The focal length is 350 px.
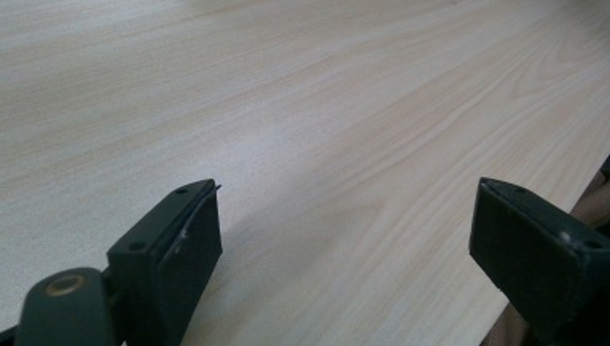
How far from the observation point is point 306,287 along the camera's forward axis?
129 millimetres

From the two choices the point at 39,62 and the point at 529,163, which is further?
the point at 529,163

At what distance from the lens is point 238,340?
114 mm

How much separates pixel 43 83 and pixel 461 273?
185 mm

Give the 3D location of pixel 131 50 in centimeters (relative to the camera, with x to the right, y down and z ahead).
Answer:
(-7.3, -5.1, 14.6)

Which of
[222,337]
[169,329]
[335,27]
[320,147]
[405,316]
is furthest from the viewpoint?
[335,27]

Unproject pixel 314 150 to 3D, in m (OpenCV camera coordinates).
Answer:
(0.004, -0.010, 0.155)

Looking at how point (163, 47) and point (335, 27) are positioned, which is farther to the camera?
point (335, 27)

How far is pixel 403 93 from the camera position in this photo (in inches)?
7.48

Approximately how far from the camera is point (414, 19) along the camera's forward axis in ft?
0.729

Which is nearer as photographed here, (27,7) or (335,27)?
(27,7)

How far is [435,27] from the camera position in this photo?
22.6 cm

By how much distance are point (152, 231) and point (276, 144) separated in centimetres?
8.7

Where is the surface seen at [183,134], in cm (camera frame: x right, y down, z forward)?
(-4.8, -1.5, 13.8)

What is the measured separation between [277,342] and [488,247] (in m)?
0.075

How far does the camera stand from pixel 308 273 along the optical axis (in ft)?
0.430

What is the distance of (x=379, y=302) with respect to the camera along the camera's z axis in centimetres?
13.5

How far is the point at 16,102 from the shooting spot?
123 mm

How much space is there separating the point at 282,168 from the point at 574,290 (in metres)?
0.105

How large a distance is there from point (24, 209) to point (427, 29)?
0.747 feet

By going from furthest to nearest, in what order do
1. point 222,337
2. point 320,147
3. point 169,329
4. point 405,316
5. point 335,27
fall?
point 335,27, point 320,147, point 405,316, point 222,337, point 169,329

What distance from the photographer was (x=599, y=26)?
319 mm

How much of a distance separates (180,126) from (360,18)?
5.04 inches
